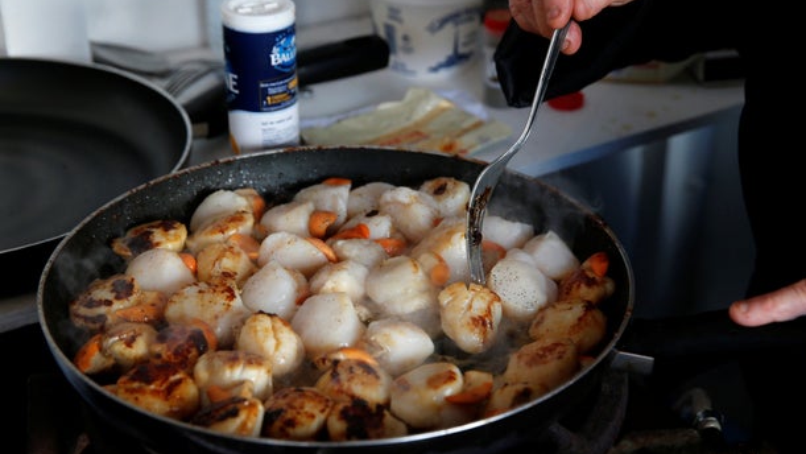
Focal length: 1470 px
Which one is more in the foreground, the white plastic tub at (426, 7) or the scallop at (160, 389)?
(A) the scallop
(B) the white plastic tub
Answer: A
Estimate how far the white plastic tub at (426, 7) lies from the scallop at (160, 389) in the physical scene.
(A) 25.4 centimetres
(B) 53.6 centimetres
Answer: B
